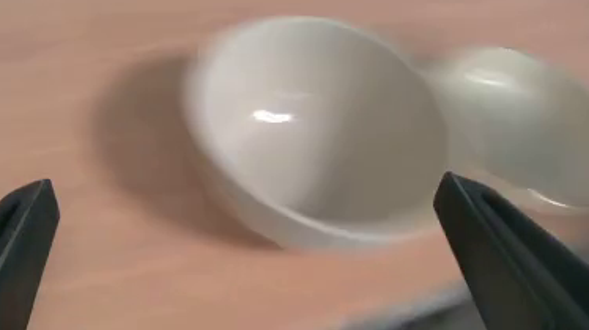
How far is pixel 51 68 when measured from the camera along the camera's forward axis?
1.039ft

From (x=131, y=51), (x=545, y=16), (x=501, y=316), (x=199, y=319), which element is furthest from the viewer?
(x=545, y=16)

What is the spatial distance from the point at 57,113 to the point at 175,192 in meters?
0.089

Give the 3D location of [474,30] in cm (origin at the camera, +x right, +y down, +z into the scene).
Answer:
(14.2, -10.7, 45.5)

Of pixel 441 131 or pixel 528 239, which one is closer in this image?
pixel 528 239

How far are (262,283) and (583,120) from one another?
0.254 m

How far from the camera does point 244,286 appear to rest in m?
0.276

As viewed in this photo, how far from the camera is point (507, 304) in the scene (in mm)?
109

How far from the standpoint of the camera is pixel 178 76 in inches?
13.71

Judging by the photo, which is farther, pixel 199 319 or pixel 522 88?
pixel 522 88

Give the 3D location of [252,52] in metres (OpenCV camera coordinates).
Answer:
(-0.025, -0.065, 0.309)

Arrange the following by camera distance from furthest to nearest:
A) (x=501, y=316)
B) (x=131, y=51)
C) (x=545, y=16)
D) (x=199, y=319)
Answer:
(x=545, y=16), (x=131, y=51), (x=199, y=319), (x=501, y=316)

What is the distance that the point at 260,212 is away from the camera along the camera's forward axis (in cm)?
24.3

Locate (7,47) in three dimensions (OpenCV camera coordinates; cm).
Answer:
(-18.4, -7.6, 31.3)

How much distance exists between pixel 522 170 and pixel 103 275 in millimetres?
283

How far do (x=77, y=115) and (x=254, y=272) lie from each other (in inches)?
5.74

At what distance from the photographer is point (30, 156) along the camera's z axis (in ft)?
0.920

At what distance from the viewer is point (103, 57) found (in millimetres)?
336

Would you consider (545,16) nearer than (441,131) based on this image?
No

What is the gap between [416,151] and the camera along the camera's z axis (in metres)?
0.304

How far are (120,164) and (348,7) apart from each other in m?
0.233

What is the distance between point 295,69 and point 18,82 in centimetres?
17.2

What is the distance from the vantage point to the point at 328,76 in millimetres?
331
